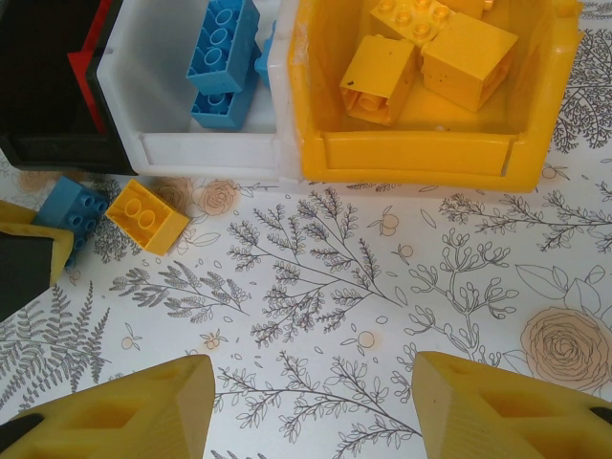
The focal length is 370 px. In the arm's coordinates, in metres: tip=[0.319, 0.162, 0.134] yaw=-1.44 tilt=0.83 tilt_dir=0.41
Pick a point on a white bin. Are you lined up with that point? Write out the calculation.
White bin: at (206, 143)
Spot straight below the gripper: (376, 367)
Gap right in the image ~ -0.085 m
Gap up in the image ~ 0.128 m
Image right, in the arm's axes = (cos(yaw), sin(yaw)) = (cos(-1.44), sin(-1.44)) = (0.130, -0.991)
Image up, in the arm's axes = (-sin(yaw), cos(yaw)) = (0.991, 0.130)
Move = gap right * image right + gap up * image up = -0.085 * (0.130, -0.991) + 0.128 * (0.991, 0.130) = (0.116, 0.101) m
Goal = tip + move = (0.319, 0.162) + (0.116, 0.101) = (0.435, 0.263) m
Length of the move = sqrt(0.116**2 + 0.101**2) = 0.154 m
Lined up (within 0.02 m)? 0.154 >= 0.02, so no
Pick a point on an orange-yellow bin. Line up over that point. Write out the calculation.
Orange-yellow bin: at (421, 153)
Spot straight below the gripper: (376, 367)
Gap right in the image ~ 0.036 m
Gap up in the image ~ 0.101 m
Image right, in the arm's axes = (cos(yaw), sin(yaw)) = (cos(-1.44), sin(-1.44)) = (0.130, -0.991)
Image up, in the arm's axes = (-sin(yaw), cos(yaw)) = (0.991, 0.130)
Move = gap right * image right + gap up * image up = 0.036 * (0.130, -0.991) + 0.101 * (0.991, 0.130) = (0.105, -0.023) m
Goal = tip + move = (0.319, 0.162) + (0.105, -0.023) = (0.424, 0.139) m
Length of the move = sqrt(0.105**2 + (-0.023)**2) = 0.107 m
Lined up before the move (within 0.02 m)? 0.107 >= 0.02, so no
